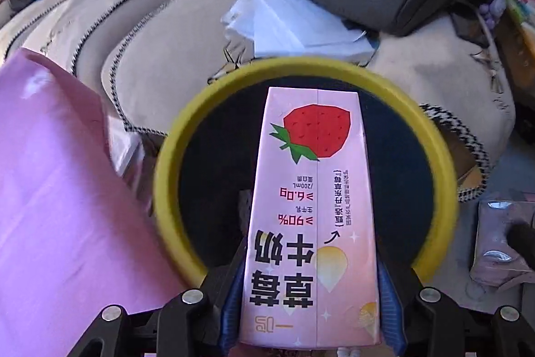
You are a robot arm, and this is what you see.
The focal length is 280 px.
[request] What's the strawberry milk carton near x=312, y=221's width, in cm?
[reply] 4.7 centimetres
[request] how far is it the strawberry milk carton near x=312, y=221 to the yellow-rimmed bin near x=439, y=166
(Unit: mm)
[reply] 155 millimetres
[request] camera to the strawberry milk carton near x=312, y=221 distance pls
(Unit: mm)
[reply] 104 millimetres
